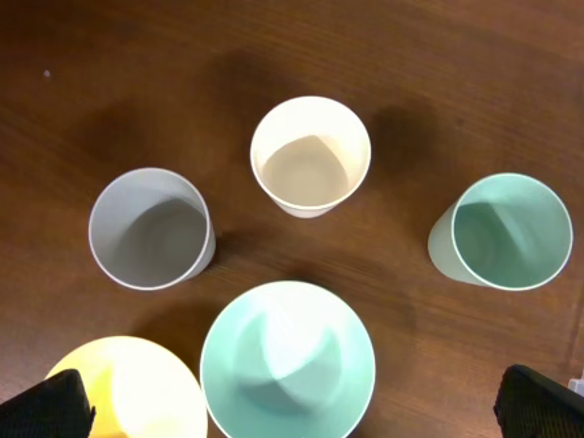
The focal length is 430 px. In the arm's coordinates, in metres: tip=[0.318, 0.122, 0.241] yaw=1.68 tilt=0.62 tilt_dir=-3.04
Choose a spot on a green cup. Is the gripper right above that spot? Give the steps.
Green cup: at (286, 363)
Where the gripper would land: (294, 334)
Gap right in the image ≈ -0.006 m
Gap up in the image ≈ -0.022 m
Image right, in the arm's axes = (cos(yaw), sin(yaw)) = (cos(1.68), sin(1.68)) = (-0.109, 0.994)
Image up, in the arm's axes = (-sin(yaw), cos(yaw)) = (-0.994, -0.109)
Move = gap right * image right + gap up * image up = -0.006 * (-0.109, 0.994) + (-0.022) * (-0.994, -0.109) = (0.023, -0.004) m
Goal = tip + move = (0.318, 0.122) + (0.023, -0.004) = (0.341, 0.118) m
Distance to move = sqrt(0.023^2 + (-0.004)^2) = 0.023 m
Lined up (within 0.02 m)? 0.023 >= 0.02, so no
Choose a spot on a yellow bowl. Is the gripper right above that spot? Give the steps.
Yellow bowl: at (142, 385)
Where the gripper would land: (294, 334)
Gap right in the image ≈ -0.119 m
Gap up in the image ≈ -0.040 m
Image right, in the arm's axes = (cos(yaw), sin(yaw)) = (cos(1.68), sin(1.68)) = (-0.109, 0.994)
Image up, in the arm's axes = (-sin(yaw), cos(yaw)) = (-0.994, -0.109)
Move = gap right * image right + gap up * image up = -0.119 * (-0.109, 0.994) + (-0.040) * (-0.994, -0.109) = (0.053, -0.114) m
Goal = tip + move = (0.318, 0.122) + (0.053, -0.114) = (0.371, 0.008) m
Distance to move = sqrt(0.053^2 + (-0.114)^2) = 0.126 m
Lined up (within 0.02 m)? 0.126 >= 0.02, so no
